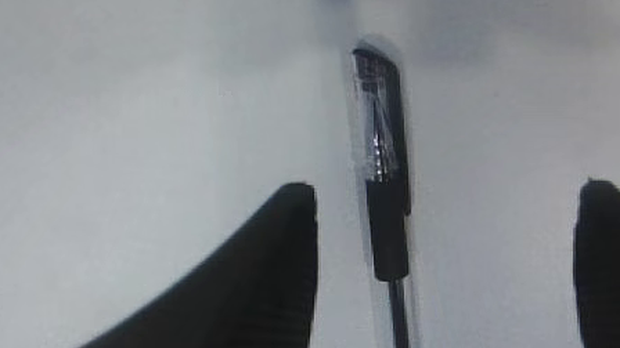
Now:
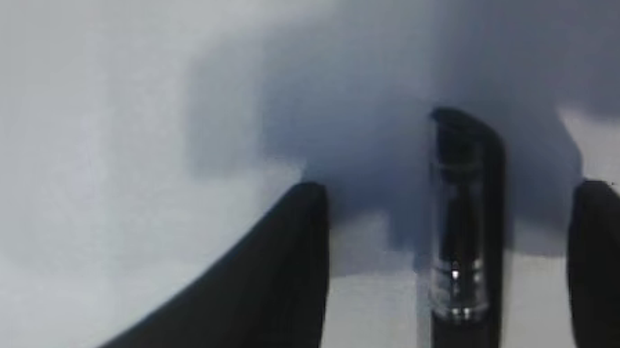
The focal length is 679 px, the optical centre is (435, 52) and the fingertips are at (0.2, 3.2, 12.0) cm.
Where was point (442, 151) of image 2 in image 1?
[360, 71]
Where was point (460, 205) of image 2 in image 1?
[374, 102]
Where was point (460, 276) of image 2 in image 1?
[379, 151]
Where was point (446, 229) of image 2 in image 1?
[369, 121]
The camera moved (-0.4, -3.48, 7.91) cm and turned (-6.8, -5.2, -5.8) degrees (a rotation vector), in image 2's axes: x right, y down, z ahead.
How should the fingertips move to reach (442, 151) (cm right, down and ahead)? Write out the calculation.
Match in image 1: (360, 71)
Lens distortion: small
Corrected for the turn = (360, 71) rotated by (6.8, 5.2, 5.8) degrees = (424, -14)
Disparity in y = -14 - 151 = -165 px
Pixels from centre = -14 - 52 = -66 px
Depth = (focal length * move down - pixels from centre * move ahead) / disparity = (679 * (-3.48) - (-66) * 7.91) / (-165) = (-2362.92 - (-522.06)) / (-165) = -1840.86 / (-165) = 11.2 cm
Right of the camera = (x - centre x) * depth / focal length = (442 - 435) * 11.2 / 679 = 0.1 cm
Down from the camera = (y - centre y) * depth / focal length = (151 - 52) * 11.2 / 679 = 1.6 cm
From the fingertips = (right, down, depth) - fingertips = (0.1, 1.6, 11.2) - (0.2, 3.2, 12.0) = (-0.1, -1.6, -0.8) cm
Between the fingers? maybe
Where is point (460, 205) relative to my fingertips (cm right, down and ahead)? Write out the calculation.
Match in image 1: (374, 102)
Lens distortion: small
Corrected for the turn = (374, 102) rotated by (6.8, 5.2, 5.8) degrees = (435, 18)
Disparity in y = 18 - 205 = -187 px
Pixels from centre = 18 - 52 = -34 px
Depth = (focal length * move down - pixels from centre * move ahead) / disparity = (679 * (-3.48) - (-34) * 7.91) / (-187) = (-2362.92 - (-268.94)) / (-187) = -2093.98 / (-187) = 11.2 cm
Right of the camera = (x - centre x) * depth / focal length = (460 - 435) * 11.2 / 679 = 0.4 cm
Down from the camera = (y - centre y) * depth / focal length = (205 - 52) * 11.2 / 679 = 2.5 cm
From the fingertips = (right, down, depth) - fingertips = (0.4, 2.5, 11.2) - (0.2, 3.2, 12.0) = (0.2, -0.7, -0.8) cm
Between the fingers? yes
